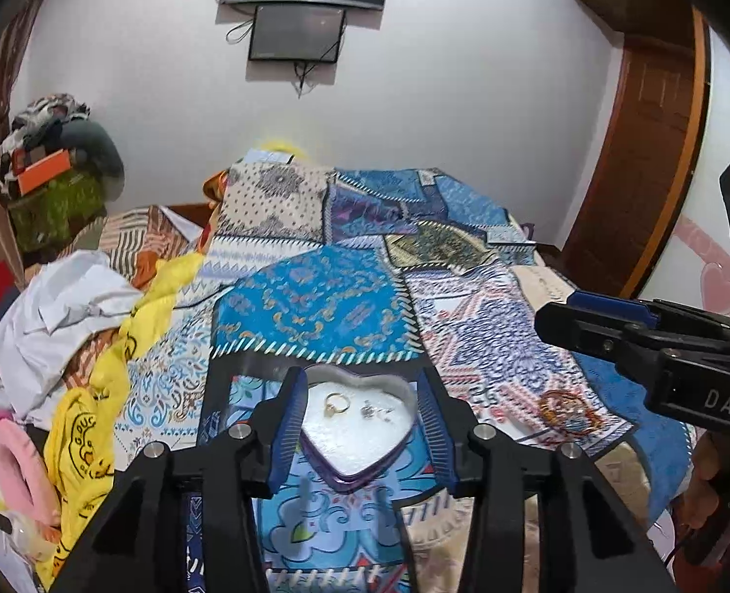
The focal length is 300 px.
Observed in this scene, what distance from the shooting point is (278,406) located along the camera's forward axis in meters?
0.09

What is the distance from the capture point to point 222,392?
0.23 metres

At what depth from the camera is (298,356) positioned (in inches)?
10.90

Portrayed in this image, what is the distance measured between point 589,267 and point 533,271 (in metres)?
1.81

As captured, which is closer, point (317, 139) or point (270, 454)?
point (270, 454)

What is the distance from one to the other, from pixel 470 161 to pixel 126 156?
1901 mm

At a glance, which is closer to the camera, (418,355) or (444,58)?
(418,355)

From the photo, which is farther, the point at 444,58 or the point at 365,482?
the point at 444,58

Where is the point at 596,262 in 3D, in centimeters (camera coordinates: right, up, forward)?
(161.7, 23.8, 163.6)

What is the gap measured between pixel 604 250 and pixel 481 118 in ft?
3.96

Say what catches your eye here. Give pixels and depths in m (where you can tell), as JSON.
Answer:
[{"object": "heart-shaped tin", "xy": [358, 466], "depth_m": 0.178}, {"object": "bangle", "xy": [561, 410]}, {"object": "gold ring", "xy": [337, 405]}, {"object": "patchwork bedspread", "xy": [314, 307], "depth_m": 0.337}]

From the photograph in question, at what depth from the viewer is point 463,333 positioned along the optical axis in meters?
0.32

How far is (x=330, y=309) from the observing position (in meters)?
0.34

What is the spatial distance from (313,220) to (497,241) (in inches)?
16.99

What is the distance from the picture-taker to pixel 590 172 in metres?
1.62

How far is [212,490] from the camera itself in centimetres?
5.3

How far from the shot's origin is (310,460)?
0.631ft

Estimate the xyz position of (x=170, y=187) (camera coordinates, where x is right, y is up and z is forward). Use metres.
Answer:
(-1.013, 0.572, 1.252)
